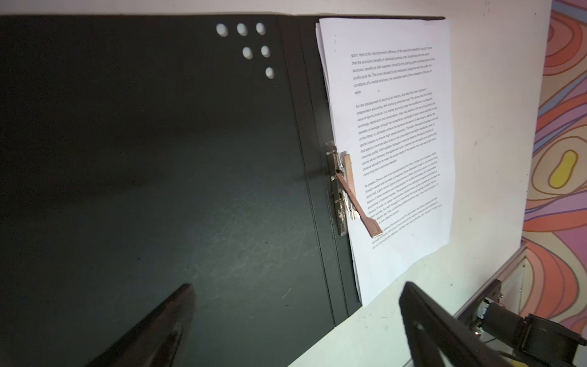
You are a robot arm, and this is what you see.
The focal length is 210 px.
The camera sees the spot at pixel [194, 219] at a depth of 6 inches.
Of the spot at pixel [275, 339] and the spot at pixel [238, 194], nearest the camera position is the spot at pixel [238, 194].
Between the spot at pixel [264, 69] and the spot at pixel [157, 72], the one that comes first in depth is the spot at pixel [157, 72].
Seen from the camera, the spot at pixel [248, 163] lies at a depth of 7 inches.
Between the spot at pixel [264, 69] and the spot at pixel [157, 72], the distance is 3 inches.
